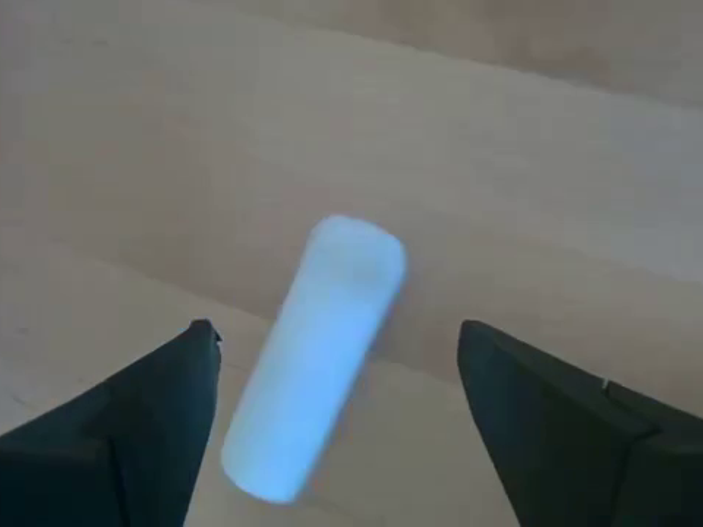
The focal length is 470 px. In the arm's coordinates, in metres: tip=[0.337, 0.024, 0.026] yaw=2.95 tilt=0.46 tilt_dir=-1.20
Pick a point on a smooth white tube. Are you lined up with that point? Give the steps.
Smooth white tube: pixel (314, 359)
Going straight down, the gripper lands at: (361, 331)
Gap right in the image ≈ -0.013 m
Gap up in the image ≈ -0.008 m
Image right, in the arm's axes = (cos(yaw), sin(yaw)) = (cos(2.95), sin(2.95)) = (-0.982, 0.190)
Image up, in the arm's axes = (-sin(yaw), cos(yaw)) = (-0.190, -0.982)
Move = gap right · image right + gap up · image up = -0.013 · (-0.982, 0.190) + (-0.008) · (-0.190, -0.982) = (0.014, 0.005) m
Goal = tip + move = (0.337, 0.024) + (0.014, 0.005) = (0.351, 0.029) m
Distance to move = √(0.014² + 0.005²) = 0.015 m
Lined up (within 0.02 m)? 0.015 < 0.02, so yes
